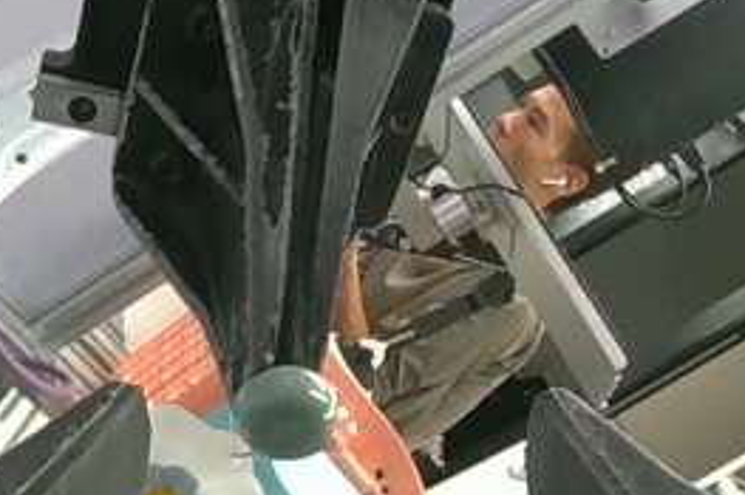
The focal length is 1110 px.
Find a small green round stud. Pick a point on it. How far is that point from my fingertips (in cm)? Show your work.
Where the fingertips would meet: at (321, 403), depth ≈ 14.9 cm
Small green round stud: at (281, 405), depth ≈ 15.7 cm
Ahead = object depth − fingertip depth = 15.7 − 14.9 = 0.8 cm
Right of the fingertips ≈ -0.6 cm
Down from the fingertips ≈ 0.1 cm
Distance = √(ahead² + right² + down²) = √(0.8² + (-0.6)² + 0.1²) = 1.0 cm
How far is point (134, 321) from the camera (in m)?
1.039
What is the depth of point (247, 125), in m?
0.177
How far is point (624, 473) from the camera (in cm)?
10.8
